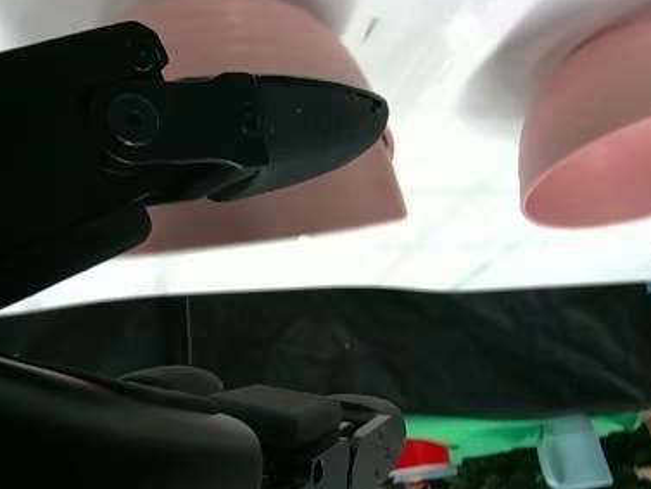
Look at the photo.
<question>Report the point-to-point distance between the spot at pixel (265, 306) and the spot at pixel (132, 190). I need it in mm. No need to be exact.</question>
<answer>779 mm</answer>
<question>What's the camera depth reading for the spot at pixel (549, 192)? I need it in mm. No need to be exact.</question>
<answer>317 mm</answer>
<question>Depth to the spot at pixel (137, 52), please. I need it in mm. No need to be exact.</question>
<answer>94 mm</answer>
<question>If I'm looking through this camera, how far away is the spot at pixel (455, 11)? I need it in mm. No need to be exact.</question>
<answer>261 mm</answer>
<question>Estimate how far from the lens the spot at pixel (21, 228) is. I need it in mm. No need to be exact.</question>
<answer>82 mm</answer>
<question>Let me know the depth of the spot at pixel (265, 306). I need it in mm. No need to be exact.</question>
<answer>864 mm</answer>
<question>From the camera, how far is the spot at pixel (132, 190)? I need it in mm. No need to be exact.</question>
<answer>92 mm</answer>
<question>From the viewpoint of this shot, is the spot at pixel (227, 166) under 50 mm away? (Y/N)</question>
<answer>N</answer>
